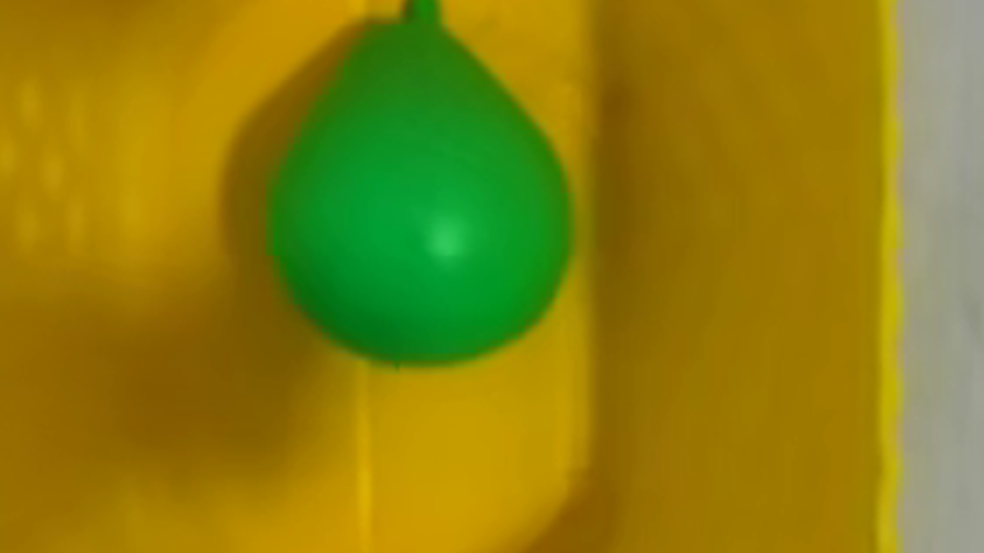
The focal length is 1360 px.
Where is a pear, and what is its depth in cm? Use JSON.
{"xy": [418, 204], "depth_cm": 27.2}
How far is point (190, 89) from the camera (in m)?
0.329
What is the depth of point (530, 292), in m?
0.288
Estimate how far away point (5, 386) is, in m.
0.282
